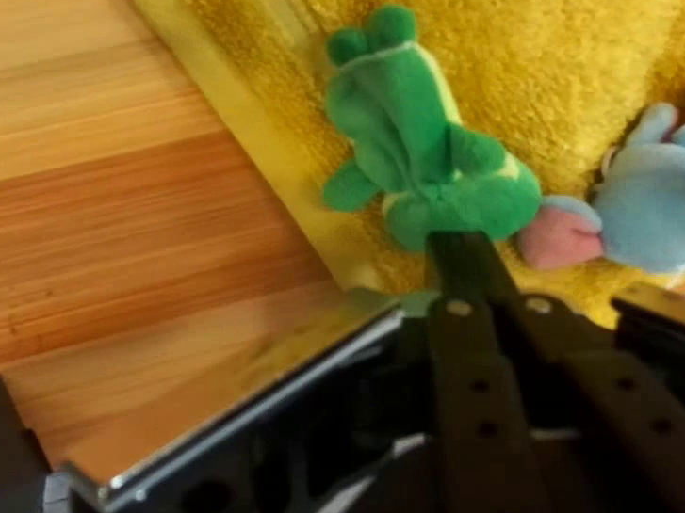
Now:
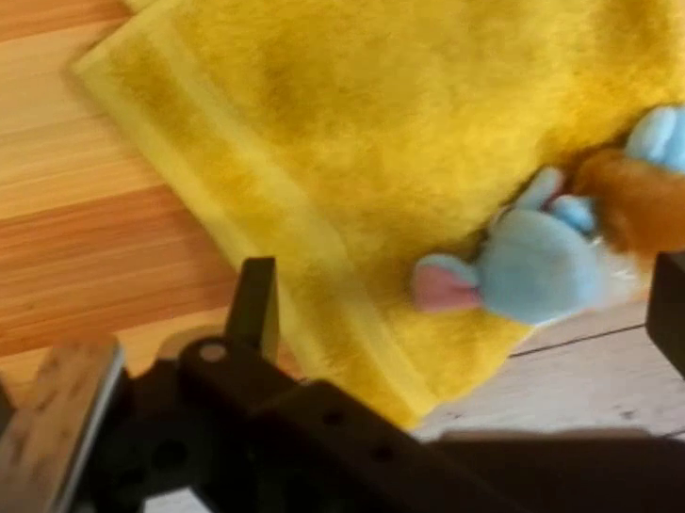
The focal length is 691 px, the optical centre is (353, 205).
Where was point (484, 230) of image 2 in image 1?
[598, 170]
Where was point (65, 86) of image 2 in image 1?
[108, 0]
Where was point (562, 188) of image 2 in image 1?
[679, 121]
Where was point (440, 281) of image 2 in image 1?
[559, 225]
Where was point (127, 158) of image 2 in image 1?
[179, 96]
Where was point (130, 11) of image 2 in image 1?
out of view
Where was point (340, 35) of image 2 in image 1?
out of view
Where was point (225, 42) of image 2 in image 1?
out of view
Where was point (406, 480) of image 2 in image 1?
on the gripper
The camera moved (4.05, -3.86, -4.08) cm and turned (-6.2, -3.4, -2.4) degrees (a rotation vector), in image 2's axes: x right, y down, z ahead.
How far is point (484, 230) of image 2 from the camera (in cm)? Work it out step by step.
Match in image 1: (598, 170)
Lens distortion: small
With the camera's turn undone = (598, 170) rotated by (6.2, 3.4, 2.4) degrees = (651, 104)
Parallax in x = 651 − 484 = 167 px
Pixels from centre = 651 − 353 = 298 px
Depth = (focal length × move right − pixels from centre × move ahead) ÷ parallax = (691 × 4.05 − 298 × (-4.08)) ÷ 167 = (2798.55 − (-1215.84)) ÷ 167 = 4014.39 ÷ 167 = 24.0 cm
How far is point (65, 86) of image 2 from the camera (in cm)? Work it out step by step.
Match in image 1: (108, 0)
Lens distortion: small
With the camera's turn undone = (108, 0) rotated by (6.2, 3.4, 2.4) degrees = (155, -89)
Parallax in y = -89 − 86 = -175 px
Pixels from centre = -89 − 205 = -294 px
Depth = (focal length × move down − pixels from centre × move ahead) ÷ parallax = (691 × (-3.86) − (-294) × (-4.08)) ÷ (-175) = (-2667.26 − 1199.52) ÷ (-175) = -3866.78 ÷ (-175) = 22.1 cm
